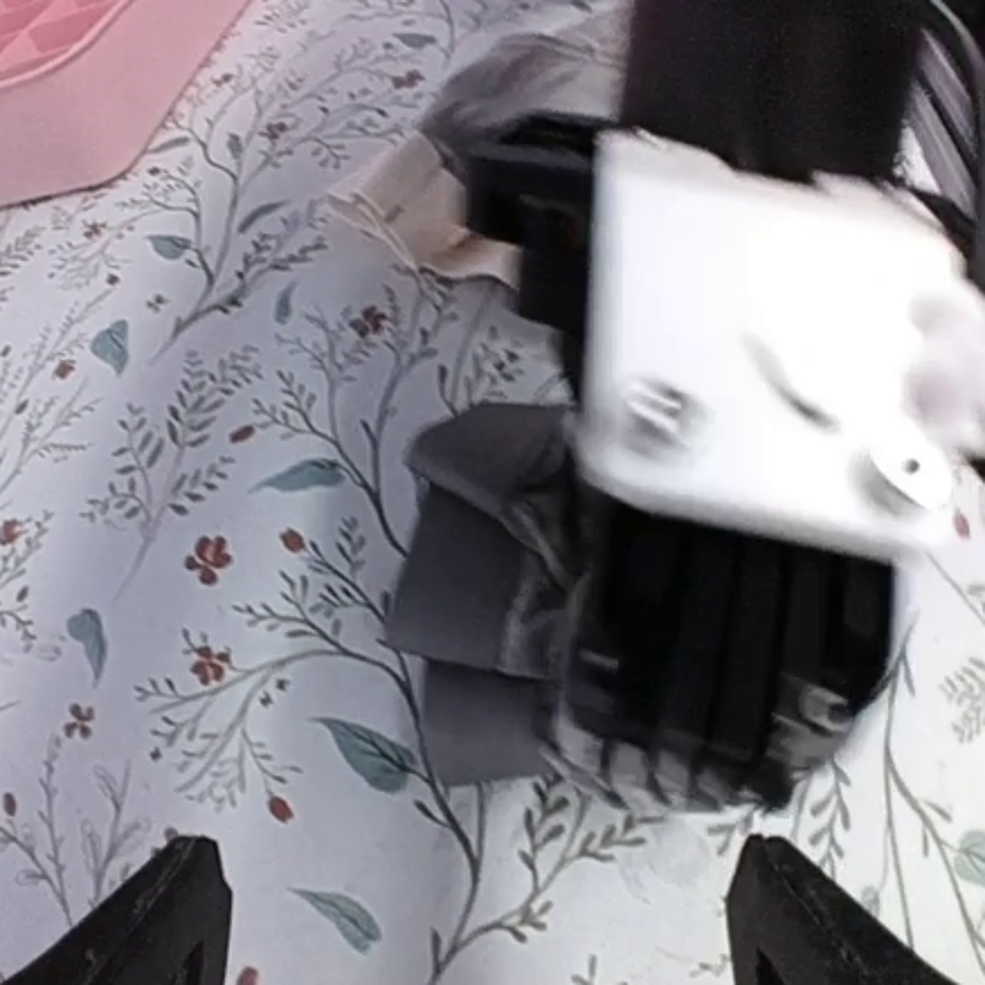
Q: how far to the pink compartment tray near (37, 97) from the fingertips
[A] 0.195 m
[B] 0.395 m
A: B
